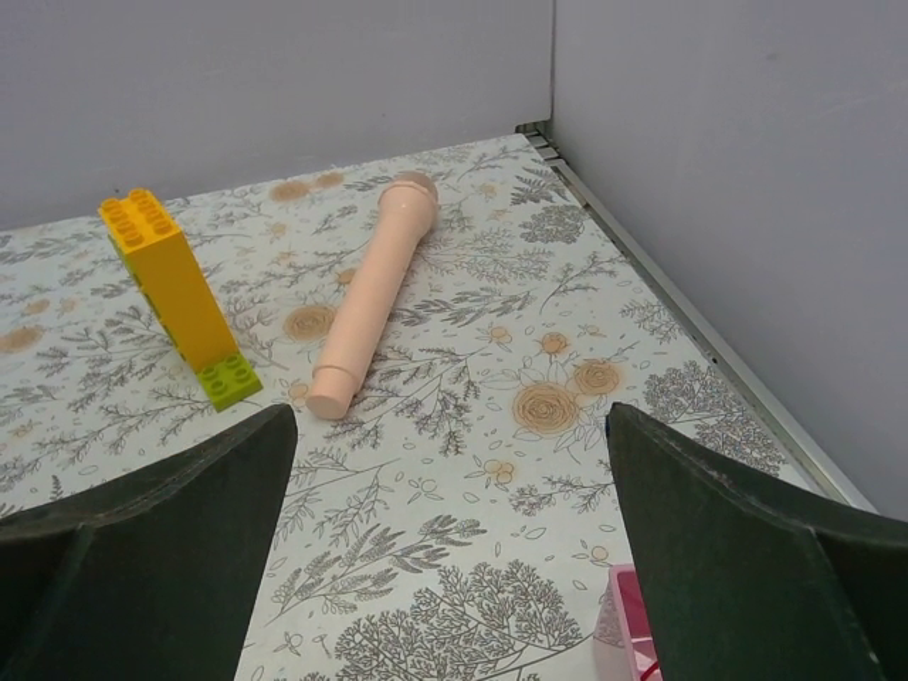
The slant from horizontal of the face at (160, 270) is 90 deg.
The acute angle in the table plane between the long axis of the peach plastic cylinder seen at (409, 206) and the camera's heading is 18 deg.
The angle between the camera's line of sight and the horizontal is 44 deg.
